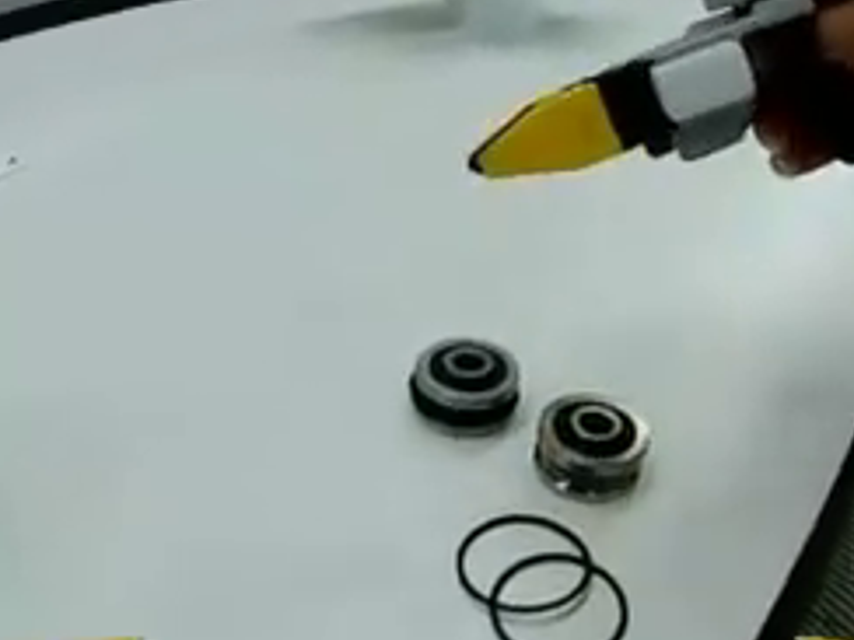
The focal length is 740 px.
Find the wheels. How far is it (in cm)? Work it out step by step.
Location: (470, 389)
Endpoints: (411, 384), (519, 384)
Span in the image = 519 − 411 = 108 px
True span ≈ 4.2 cm
Distance from the camera = focal length × true span / span in the image = 740 × 4.2 / 108 = 28.8 cm
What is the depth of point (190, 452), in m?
0.27
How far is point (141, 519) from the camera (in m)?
0.23
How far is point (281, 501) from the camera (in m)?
0.25
